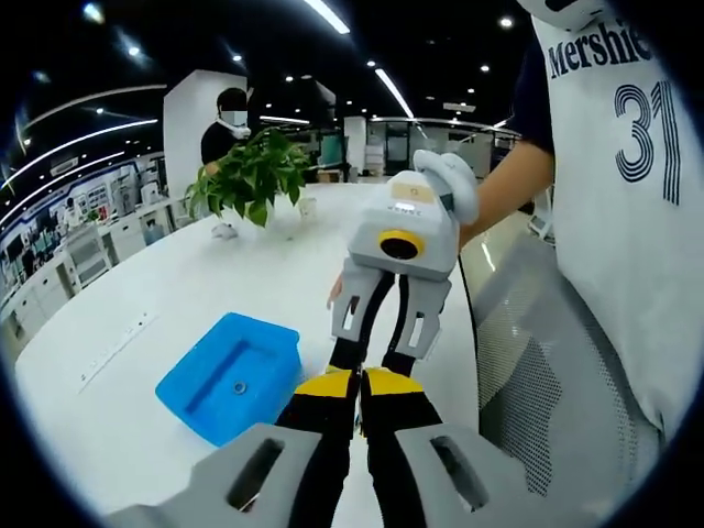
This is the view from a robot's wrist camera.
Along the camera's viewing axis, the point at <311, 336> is 0.33 metres out.
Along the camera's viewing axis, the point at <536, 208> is 1.89 metres out.
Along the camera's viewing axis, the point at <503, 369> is 0.27 metres out.
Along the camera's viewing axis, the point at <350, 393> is 0.09 metres out.
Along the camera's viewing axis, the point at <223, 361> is 0.27 metres out.
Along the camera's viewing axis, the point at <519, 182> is 0.22 metres out.
